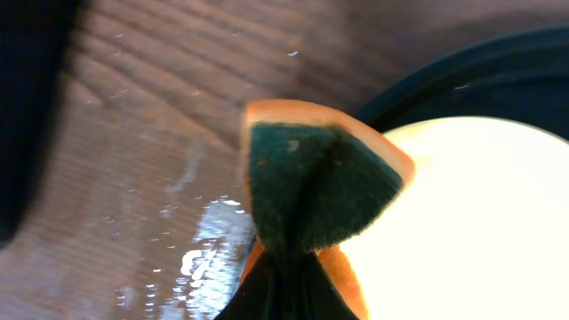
The estimated depth of the tray @ (x=462, y=80) from the camera is 0.143m.
The camera depth at the wooden table @ (x=204, y=259) is 0.158m.
Looking through the camera, the spot at (x=168, y=225) is about 0.157m away.
Measured from the camera, the spot at (x=437, y=110) is 0.149m away.
Looking through the camera, the spot at (x=165, y=272) is about 0.158m away.
Looking through the camera, the spot at (x=247, y=220) is about 0.157m away.
Relative to the camera, the spot at (x=306, y=45) sits at a depth of 0.153m.
The tray @ (x=462, y=80) lies at a distance from the spot at (x=437, y=110) of about 0.018m.
